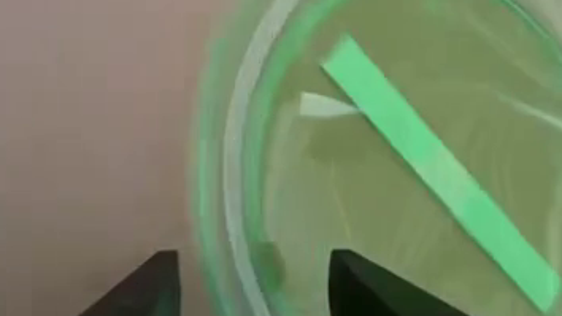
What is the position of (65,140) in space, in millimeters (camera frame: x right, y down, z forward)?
(-45, -4, 105)

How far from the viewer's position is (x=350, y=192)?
0.431 ft

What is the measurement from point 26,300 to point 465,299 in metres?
0.111

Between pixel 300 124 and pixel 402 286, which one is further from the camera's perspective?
pixel 300 124

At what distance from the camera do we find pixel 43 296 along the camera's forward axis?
0.100 meters

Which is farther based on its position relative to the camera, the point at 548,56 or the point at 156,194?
the point at 548,56

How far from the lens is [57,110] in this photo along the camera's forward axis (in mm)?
105

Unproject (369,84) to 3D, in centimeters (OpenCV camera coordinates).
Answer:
(2.1, -1.8, 13.6)

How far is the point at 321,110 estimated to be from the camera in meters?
0.130

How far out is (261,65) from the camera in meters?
0.125

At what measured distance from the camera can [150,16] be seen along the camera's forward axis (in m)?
0.116

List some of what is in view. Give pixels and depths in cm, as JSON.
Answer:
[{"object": "plate", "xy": [384, 213], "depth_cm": 13.5}]

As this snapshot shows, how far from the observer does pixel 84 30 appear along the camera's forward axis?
0.359 feet

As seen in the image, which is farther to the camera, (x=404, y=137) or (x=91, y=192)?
(x=404, y=137)

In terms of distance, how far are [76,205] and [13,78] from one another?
29 millimetres

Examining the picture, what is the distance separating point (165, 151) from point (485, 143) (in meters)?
0.089

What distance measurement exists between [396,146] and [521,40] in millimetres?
54

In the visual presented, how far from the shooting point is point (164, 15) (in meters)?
0.118
